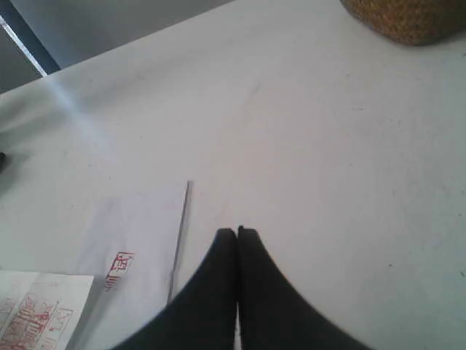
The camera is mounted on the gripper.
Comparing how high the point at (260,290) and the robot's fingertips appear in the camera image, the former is lower.
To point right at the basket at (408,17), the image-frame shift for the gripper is up.
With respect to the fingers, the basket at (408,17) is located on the right.
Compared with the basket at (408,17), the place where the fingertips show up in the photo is lower.
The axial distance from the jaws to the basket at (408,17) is 27.8 centimeters.
